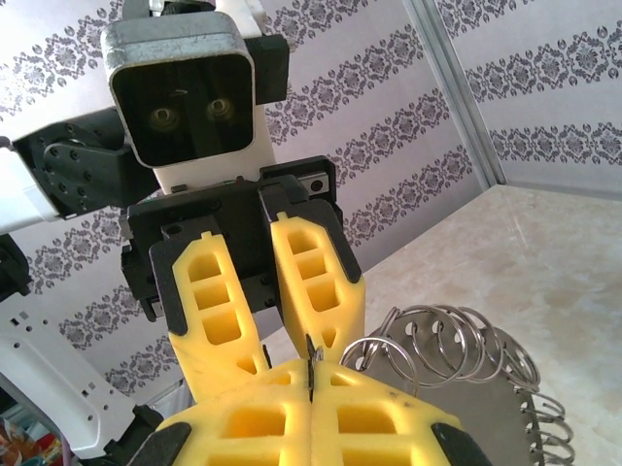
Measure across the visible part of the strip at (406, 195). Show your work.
Actual span: about 6.5 cm
Endpoints: (399, 183), (415, 208)
Apparent span = sqrt((415 - 399)^2 + (208 - 183)^2) = 30 px
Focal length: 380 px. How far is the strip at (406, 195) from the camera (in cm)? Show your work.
Distance = focal length * actual span / apparent span = 380 * 6.5 / 30 = 82.3 cm
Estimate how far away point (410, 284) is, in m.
0.658
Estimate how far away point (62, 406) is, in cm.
40.0
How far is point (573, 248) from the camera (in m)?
0.523
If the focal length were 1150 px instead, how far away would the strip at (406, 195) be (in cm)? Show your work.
Distance = focal length * actual span / apparent span = 1150 * 6.5 / 30 = 249.2 cm
